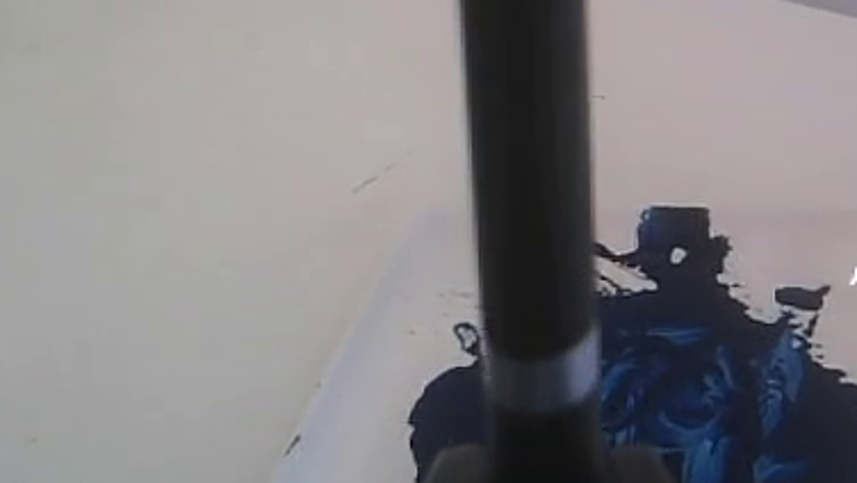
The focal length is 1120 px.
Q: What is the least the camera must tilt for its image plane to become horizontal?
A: 53°
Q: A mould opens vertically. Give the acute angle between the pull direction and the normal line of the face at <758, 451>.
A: 1°
